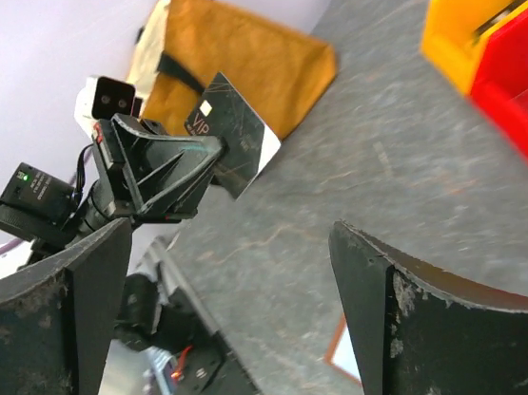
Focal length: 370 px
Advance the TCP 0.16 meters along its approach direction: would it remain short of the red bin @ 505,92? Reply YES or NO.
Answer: YES.
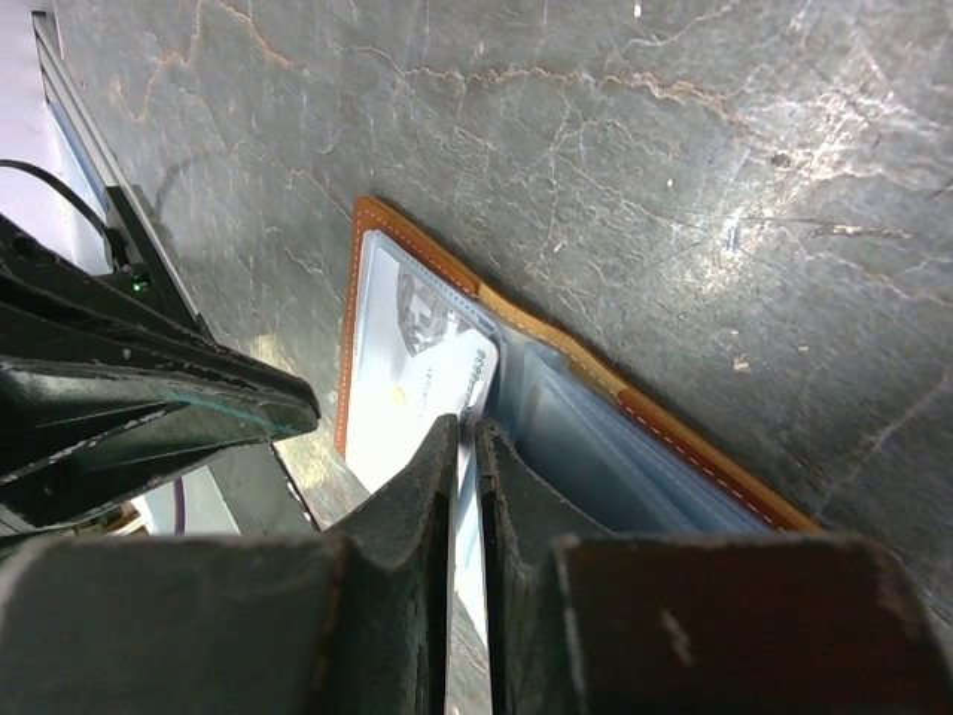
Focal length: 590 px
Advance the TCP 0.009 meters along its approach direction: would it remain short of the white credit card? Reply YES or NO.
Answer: YES.
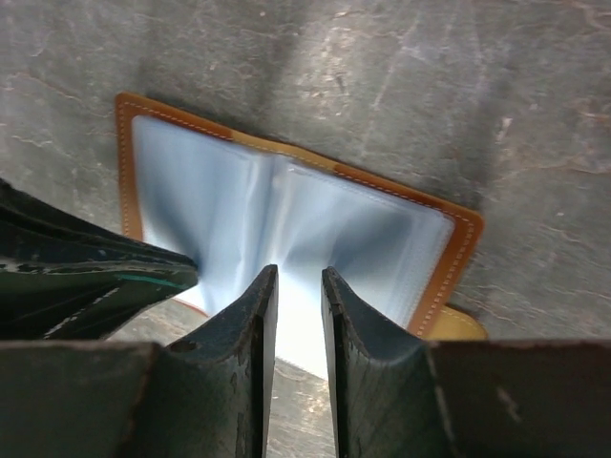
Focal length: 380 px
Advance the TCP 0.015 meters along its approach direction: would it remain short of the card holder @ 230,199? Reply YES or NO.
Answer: YES.
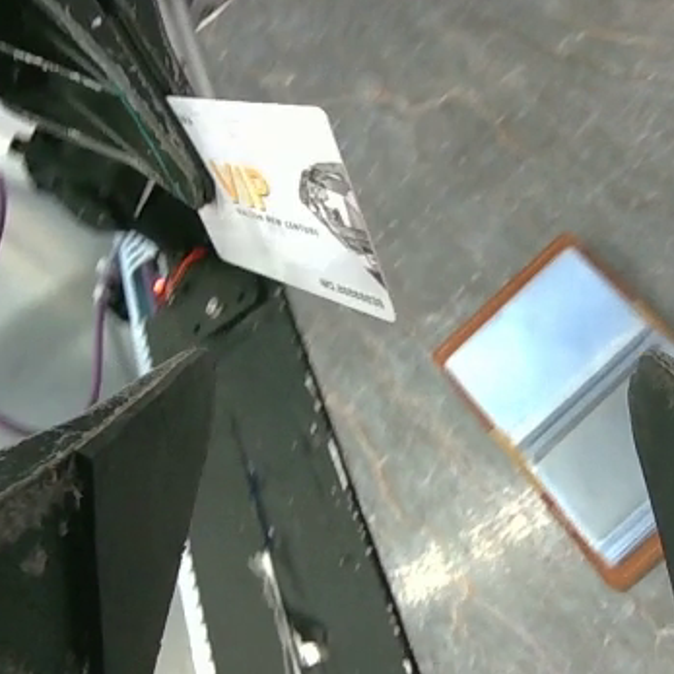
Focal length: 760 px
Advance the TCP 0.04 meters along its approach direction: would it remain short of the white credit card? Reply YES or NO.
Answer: YES.
